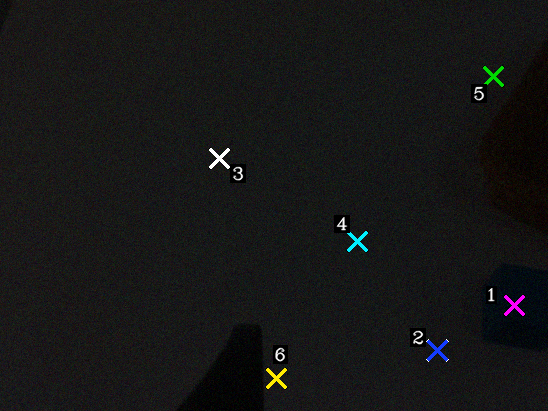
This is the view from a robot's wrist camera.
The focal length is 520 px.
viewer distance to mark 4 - 479 mm.
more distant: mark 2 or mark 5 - Mark 5.
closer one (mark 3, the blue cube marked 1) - The blue cube marked 1.
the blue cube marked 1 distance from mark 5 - 310 mm.
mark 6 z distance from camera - 410 mm.
